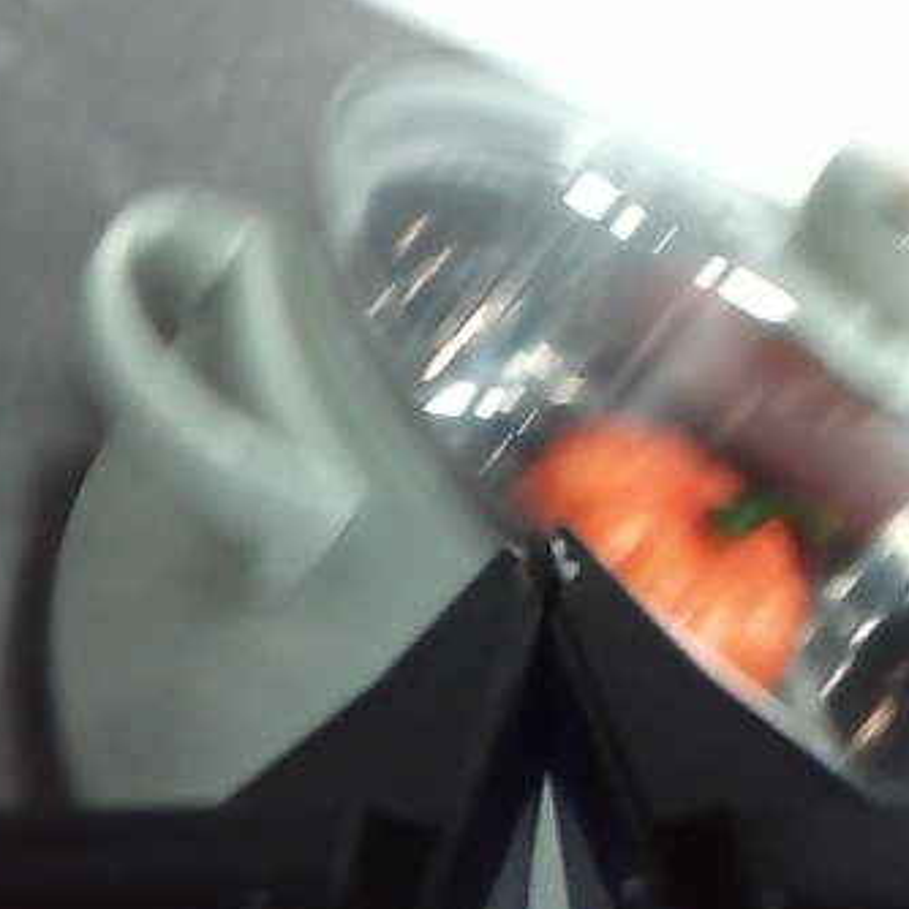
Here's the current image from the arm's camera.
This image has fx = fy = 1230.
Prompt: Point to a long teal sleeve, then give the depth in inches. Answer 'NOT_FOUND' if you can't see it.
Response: NOT_FOUND

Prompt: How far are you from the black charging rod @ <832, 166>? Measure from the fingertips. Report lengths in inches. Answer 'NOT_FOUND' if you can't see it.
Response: NOT_FOUND

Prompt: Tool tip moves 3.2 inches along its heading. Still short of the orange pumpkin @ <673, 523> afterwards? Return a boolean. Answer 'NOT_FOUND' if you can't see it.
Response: true

